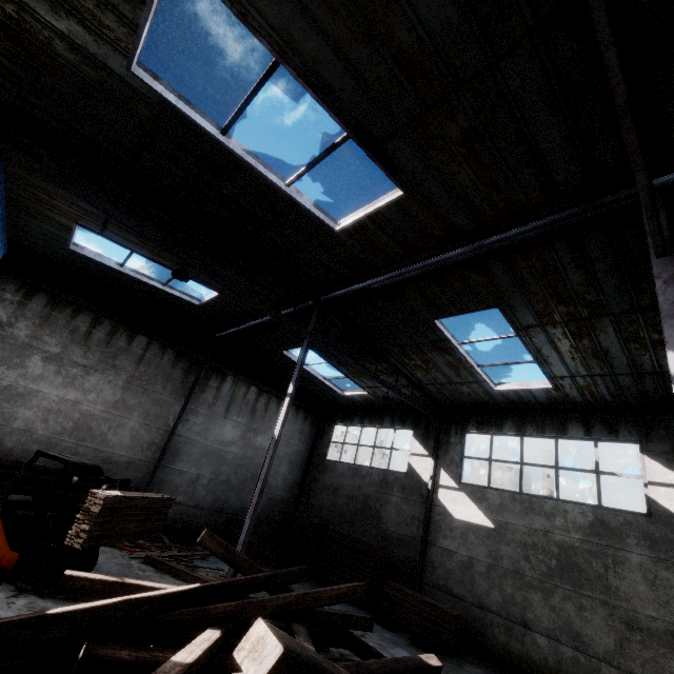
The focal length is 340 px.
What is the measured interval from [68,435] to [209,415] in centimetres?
526

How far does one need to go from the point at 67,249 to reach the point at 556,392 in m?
16.8

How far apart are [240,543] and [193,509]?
8.47 meters

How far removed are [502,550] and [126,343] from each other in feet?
53.0

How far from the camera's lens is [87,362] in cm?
1319

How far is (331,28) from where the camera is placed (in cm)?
420

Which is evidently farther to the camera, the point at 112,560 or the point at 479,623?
the point at 479,623

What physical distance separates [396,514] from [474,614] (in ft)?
13.8

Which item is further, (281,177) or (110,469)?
(110,469)

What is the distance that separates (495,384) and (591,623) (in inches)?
271

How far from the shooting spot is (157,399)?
14.7 m

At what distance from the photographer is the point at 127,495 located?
291 inches

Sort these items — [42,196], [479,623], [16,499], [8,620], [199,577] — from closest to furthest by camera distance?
[8,620] < [16,499] < [42,196] < [199,577] < [479,623]

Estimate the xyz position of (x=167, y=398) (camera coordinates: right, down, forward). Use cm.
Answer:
(-751, 274, 1497)

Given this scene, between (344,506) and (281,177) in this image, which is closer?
(281,177)

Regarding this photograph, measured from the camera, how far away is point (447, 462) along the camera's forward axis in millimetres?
13883

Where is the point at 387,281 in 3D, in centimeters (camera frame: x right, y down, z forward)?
(132, -146, 892)

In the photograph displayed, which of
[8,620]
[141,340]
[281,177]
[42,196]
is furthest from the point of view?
[141,340]

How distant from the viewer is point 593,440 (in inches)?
429

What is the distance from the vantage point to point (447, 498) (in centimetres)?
1320

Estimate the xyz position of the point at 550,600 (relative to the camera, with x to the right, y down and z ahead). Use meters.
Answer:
(6.20, 7.67, 9.80)

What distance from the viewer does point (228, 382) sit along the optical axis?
1697 centimetres

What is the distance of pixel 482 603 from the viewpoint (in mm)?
10859
